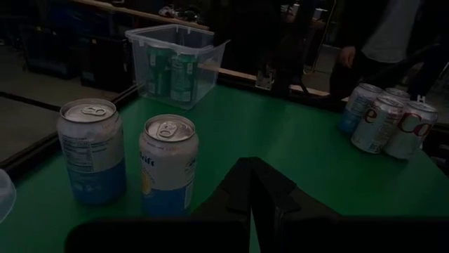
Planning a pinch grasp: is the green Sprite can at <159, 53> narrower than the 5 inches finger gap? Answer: Yes
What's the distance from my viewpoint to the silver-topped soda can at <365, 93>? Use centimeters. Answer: 52.5 centimeters
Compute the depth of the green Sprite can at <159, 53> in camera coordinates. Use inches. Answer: 19.1 inches
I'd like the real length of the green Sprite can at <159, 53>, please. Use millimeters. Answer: 117 millimeters
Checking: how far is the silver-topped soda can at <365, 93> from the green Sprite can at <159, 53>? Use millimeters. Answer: 476 millimeters
